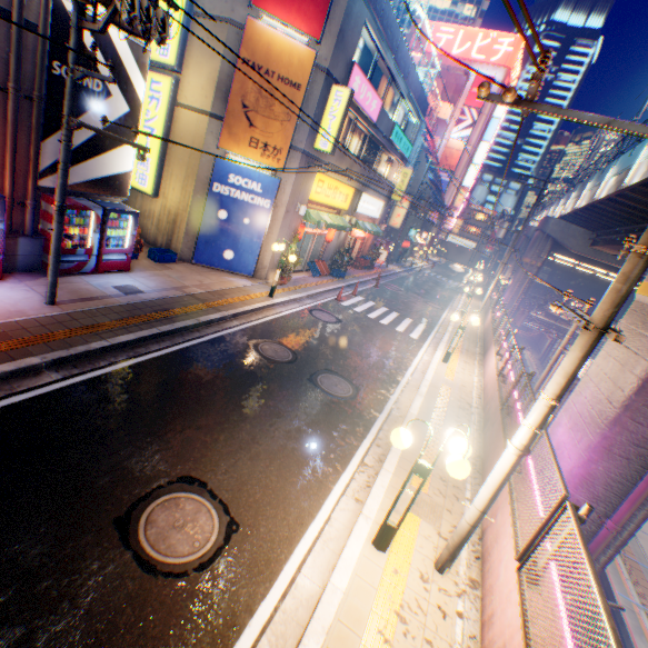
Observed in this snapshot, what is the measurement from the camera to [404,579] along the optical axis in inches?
203

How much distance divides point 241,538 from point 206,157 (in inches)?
514

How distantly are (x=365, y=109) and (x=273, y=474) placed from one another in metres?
17.5

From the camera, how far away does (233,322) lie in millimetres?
11477

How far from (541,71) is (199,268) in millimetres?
13307

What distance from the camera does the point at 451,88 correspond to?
53.9 meters

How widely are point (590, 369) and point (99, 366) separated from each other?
470 inches

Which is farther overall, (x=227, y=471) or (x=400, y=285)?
(x=400, y=285)

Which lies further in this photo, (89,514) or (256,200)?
(256,200)

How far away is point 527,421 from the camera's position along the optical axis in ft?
15.2

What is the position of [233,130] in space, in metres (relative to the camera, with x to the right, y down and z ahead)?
(-3.43, -7.33, 13.12)

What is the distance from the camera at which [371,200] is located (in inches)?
982

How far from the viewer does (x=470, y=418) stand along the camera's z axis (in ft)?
34.9

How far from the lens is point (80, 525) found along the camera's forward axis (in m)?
4.47

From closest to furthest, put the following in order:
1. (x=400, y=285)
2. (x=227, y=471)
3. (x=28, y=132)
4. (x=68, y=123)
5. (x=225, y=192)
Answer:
(x=227, y=471) → (x=68, y=123) → (x=28, y=132) → (x=225, y=192) → (x=400, y=285)

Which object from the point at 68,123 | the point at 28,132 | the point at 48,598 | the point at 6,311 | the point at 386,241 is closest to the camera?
the point at 48,598

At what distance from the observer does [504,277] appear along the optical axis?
48854 millimetres

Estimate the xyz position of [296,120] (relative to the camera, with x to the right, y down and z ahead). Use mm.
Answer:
(-1116, -7990, 13668)

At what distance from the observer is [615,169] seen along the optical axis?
20352mm

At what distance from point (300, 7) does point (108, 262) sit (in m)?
11.0

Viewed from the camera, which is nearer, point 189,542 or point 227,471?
point 189,542

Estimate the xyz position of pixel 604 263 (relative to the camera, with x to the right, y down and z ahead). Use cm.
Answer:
(2585, -565, 3363)

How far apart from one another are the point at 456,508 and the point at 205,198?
43.6ft
